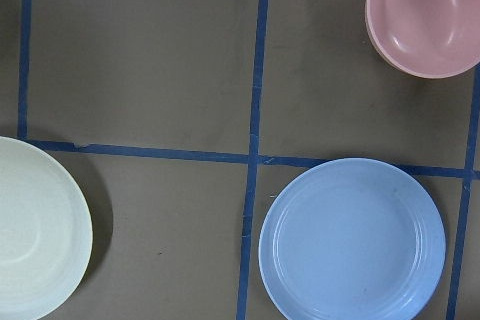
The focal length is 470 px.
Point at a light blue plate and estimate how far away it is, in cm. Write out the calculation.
Pixel: (352, 249)
Edges: (258, 250), (445, 250)
Size in the image = 445 - 258 = 187 px
Actual size ≈ 20.1 cm
Depth = focal length * actual size / size in the image = 470 * 20.1 / 187 = 50.5 cm
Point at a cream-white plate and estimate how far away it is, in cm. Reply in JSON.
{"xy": [1, 232], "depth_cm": 49.5}
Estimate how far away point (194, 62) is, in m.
0.491
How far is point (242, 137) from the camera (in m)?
0.502
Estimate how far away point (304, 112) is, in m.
0.501
